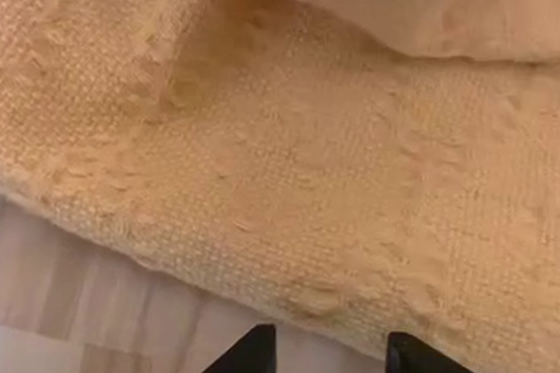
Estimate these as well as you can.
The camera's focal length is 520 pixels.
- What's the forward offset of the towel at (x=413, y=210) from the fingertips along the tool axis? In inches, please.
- 1.0 inches
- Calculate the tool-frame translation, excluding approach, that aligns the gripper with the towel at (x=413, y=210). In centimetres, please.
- right by 2.1 centimetres, then up by 2.4 centimetres
